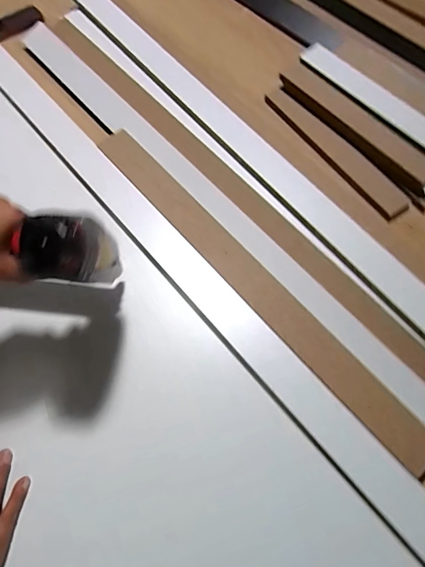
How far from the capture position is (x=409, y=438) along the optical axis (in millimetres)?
415

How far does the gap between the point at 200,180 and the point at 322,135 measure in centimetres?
21.7

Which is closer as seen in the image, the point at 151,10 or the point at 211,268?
the point at 211,268

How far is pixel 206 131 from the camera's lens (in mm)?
630

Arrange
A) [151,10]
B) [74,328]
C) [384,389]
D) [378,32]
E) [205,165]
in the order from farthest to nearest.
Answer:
[151,10] > [378,32] > [205,165] > [74,328] > [384,389]

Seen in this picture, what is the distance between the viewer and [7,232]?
344 millimetres

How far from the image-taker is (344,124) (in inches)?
24.25

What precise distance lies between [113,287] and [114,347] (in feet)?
0.274

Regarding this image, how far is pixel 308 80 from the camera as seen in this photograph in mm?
650

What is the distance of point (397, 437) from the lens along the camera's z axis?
418 mm

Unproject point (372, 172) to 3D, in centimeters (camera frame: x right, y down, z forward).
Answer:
(24.4, -16.9, 58.7)

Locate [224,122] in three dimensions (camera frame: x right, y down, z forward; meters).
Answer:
(0.021, -0.273, 0.660)

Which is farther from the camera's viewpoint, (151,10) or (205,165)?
(151,10)

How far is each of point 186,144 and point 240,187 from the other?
0.394 ft

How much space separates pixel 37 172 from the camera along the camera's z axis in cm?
81.3

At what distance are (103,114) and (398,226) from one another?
0.521 m

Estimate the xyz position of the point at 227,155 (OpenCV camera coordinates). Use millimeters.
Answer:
(24, -200, 604)

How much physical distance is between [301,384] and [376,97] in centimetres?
49.2

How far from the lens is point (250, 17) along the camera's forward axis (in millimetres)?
782

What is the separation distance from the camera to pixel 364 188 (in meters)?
0.586

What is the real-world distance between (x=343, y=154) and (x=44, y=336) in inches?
19.97

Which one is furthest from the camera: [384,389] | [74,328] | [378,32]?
[378,32]

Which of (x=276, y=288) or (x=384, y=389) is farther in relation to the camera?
(x=276, y=288)
